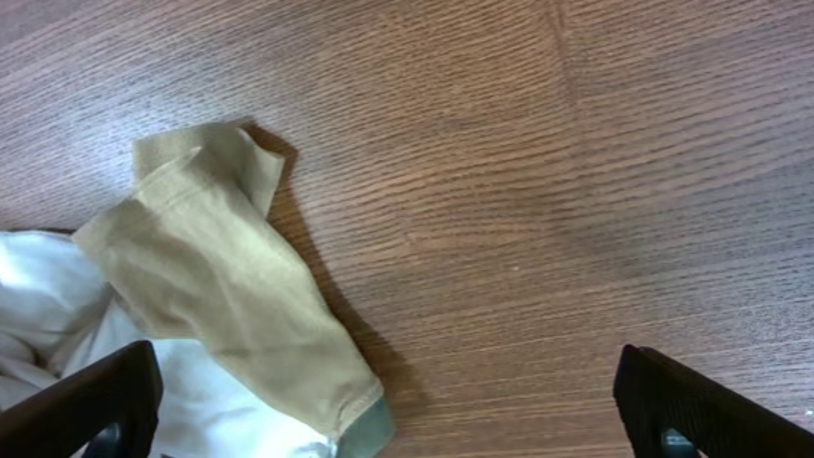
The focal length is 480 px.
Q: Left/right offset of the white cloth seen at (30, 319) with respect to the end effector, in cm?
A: left: 18.8
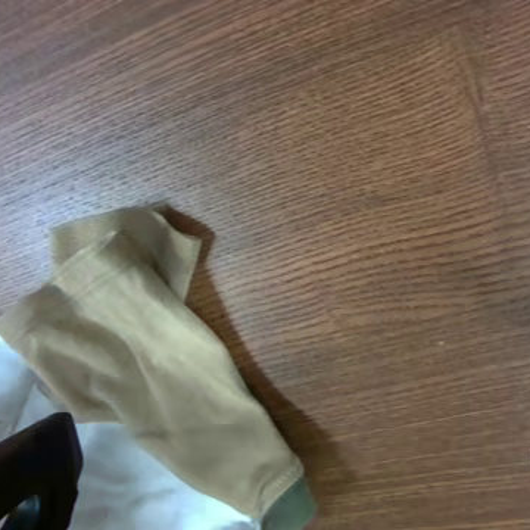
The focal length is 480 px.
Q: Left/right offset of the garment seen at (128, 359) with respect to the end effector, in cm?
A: left: 8.4
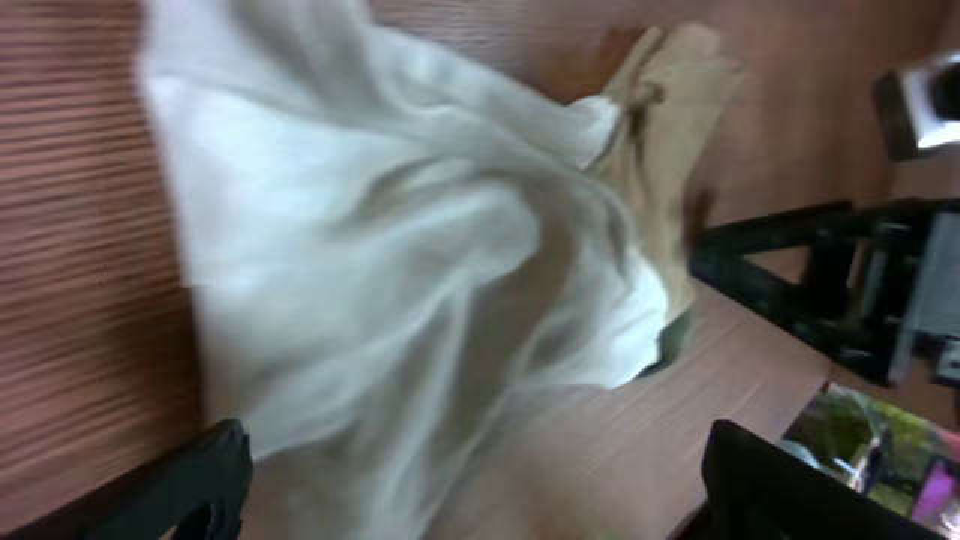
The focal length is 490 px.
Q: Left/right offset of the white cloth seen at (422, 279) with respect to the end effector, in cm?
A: left: 1.8
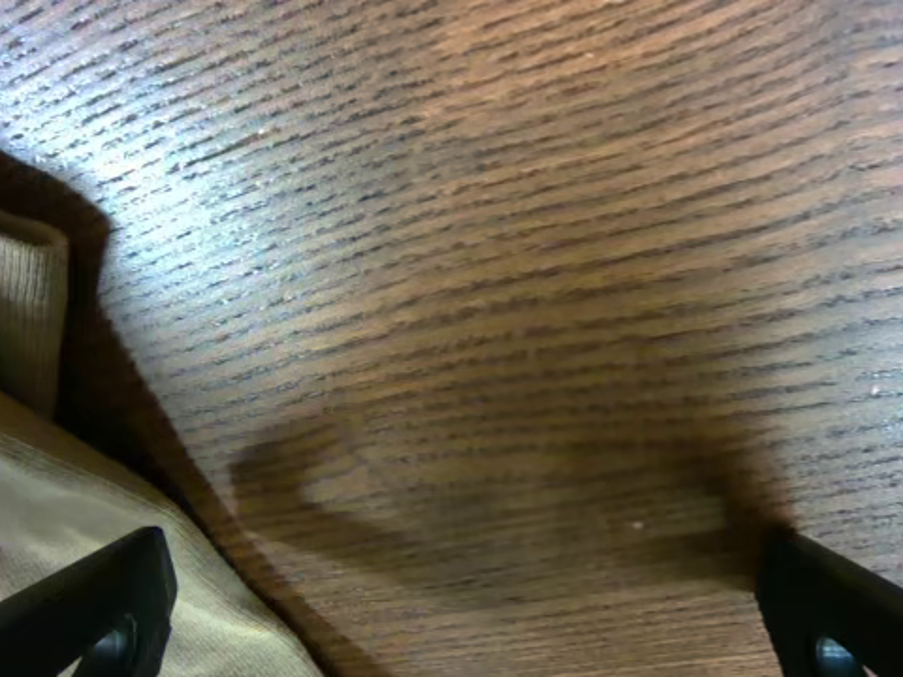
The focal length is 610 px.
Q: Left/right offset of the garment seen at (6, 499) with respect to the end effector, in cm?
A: left: 7.9
